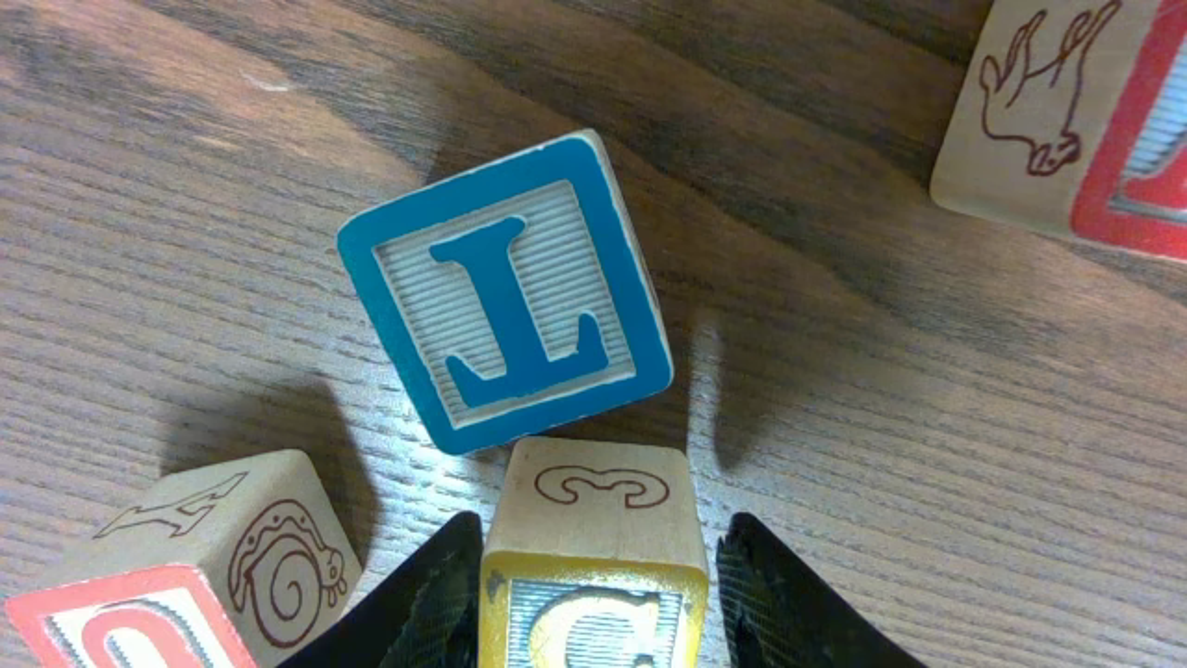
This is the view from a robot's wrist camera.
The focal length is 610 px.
1. Determine whether the block near (496, 268) is narrower than 2 inches.
yes
2. Estimate how far the cube near (596, 568) lies from the block near (496, 268) in the physical scene.
1.5 inches
